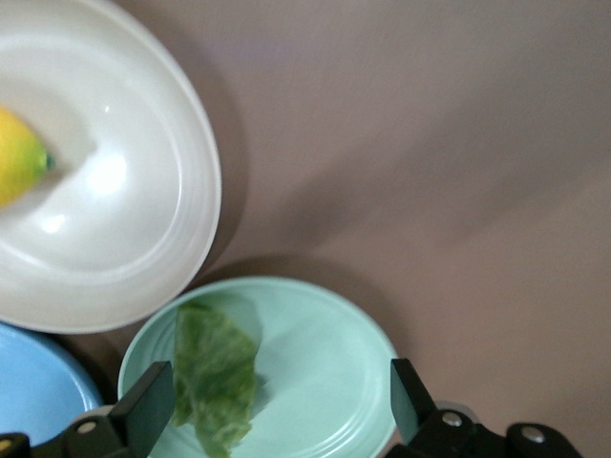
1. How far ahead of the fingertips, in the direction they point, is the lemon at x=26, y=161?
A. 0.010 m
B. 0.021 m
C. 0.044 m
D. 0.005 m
C
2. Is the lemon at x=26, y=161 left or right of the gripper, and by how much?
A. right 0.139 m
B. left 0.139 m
B
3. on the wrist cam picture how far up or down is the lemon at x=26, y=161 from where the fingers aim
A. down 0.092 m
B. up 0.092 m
B
